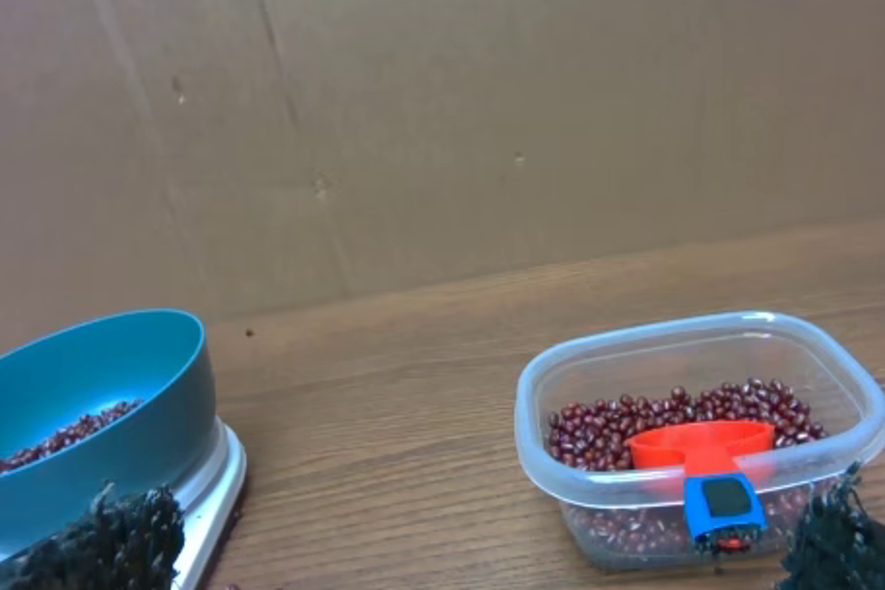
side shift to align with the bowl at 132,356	Left by 9.8 inches.
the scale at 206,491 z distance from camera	14.5 inches.
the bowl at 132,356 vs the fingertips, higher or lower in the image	Higher.
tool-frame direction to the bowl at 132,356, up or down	Down.
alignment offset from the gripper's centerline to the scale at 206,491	Left by 6.7 inches, then down by 7.4 inches.
